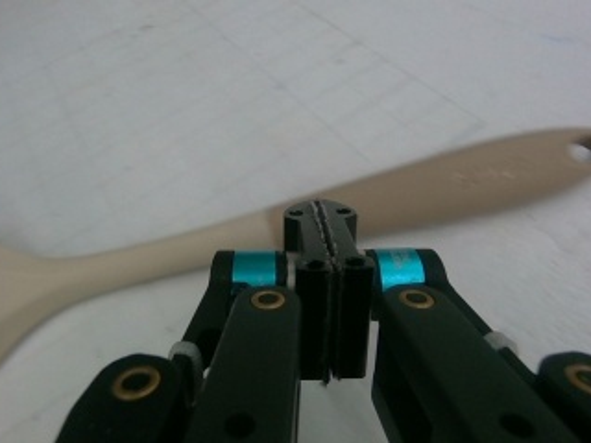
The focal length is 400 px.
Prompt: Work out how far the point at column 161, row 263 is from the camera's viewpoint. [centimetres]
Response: I'd estimate 13.9 cm.

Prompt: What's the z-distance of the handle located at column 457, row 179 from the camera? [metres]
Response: Around 0.130 m.

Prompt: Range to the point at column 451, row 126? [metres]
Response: Its depth is about 0.161 m.

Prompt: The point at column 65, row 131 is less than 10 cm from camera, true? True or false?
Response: False

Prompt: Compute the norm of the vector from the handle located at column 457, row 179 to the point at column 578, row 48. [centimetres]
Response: roughly 10.4 cm

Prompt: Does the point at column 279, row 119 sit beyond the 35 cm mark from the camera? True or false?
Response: False

